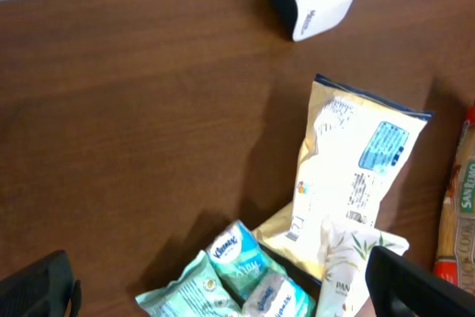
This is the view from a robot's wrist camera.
In the photo, does the pale green wipes pack at (195,301) appear to the left of the hand? True or false?
Answer: true
Estimate how much forward motion is left before the fingertips draw even with the pale green wipes pack at (195,301).
Answer: Still 0.126 m.
Work out whether, in its camera frame, the gripper shifts up or down to point straight at the pale green wipes pack at (195,301).
Answer: Down.
